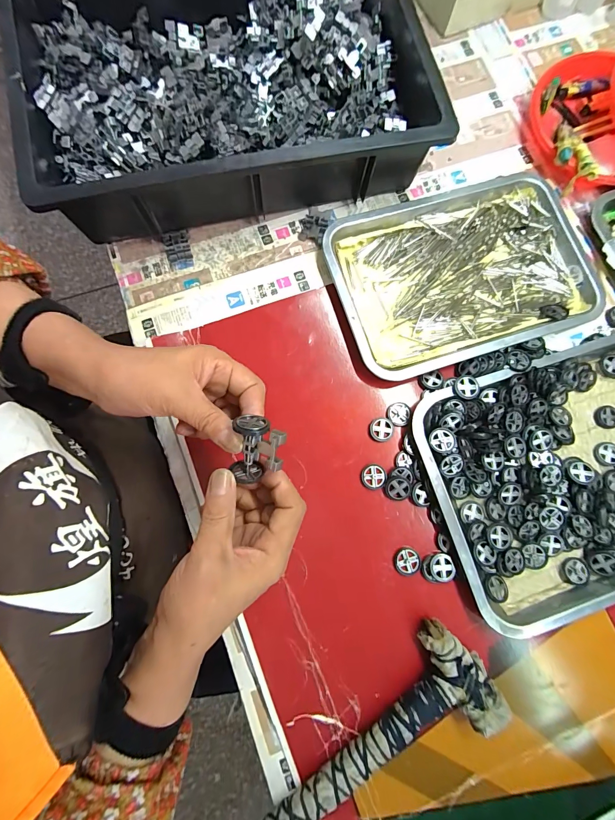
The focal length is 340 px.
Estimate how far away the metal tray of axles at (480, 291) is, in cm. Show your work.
Edge pixels: (343, 312), (579, 240)
True size ≈ 30.1 cm
Apparent size = √((579 − 343)² + (312 − 240)²) = 247 px
Depth = focal length × true size / apparent size = 340 × 30.1 / 247 = 41.4 cm
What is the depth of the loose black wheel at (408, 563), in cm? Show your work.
Edge pixels: (407, 547), (407, 576)
True size ≈ 3.1 cm
Apparent size = 576 − 547 = 29 px
Depth = focal length × true size / apparent size = 340 × 3.1 / 29 = 36.3 cm
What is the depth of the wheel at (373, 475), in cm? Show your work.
Edge pixels: (360, 477), (387, 477)
True size ≈ 3.0 cm
Apparent size = 387 − 360 = 27 px
Depth = focal length × true size / apparent size = 340 × 3.0 / 27 = 37.8 cm
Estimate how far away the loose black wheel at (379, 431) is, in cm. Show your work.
Edge pixels: (368, 430), (393, 430)
True size ≈ 2.9 cm
Apparent size = 393 − 368 = 25 px
Depth = focal length × true size / apparent size = 340 × 2.9 / 25 = 39.4 cm
